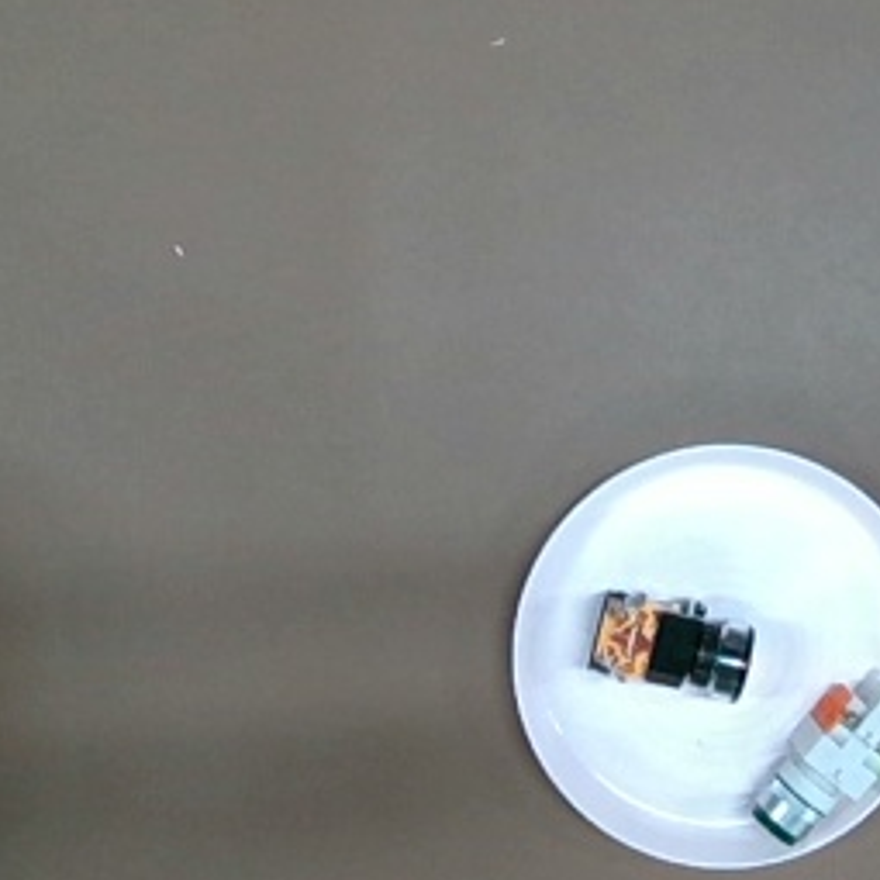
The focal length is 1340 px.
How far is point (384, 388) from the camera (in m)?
0.59
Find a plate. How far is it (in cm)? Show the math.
Position in the image: (760, 533)
Endpoints: (726, 446), (726, 867)
Size in pixels = 867 − 446 = 421 px
Actual size ≈ 18.4 cm
Depth = focal length × actual size ÷ size in pixels = 1340 × 18.4 ÷ 421 = 58.6 cm
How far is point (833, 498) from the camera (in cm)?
57.9
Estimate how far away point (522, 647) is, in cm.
58.0
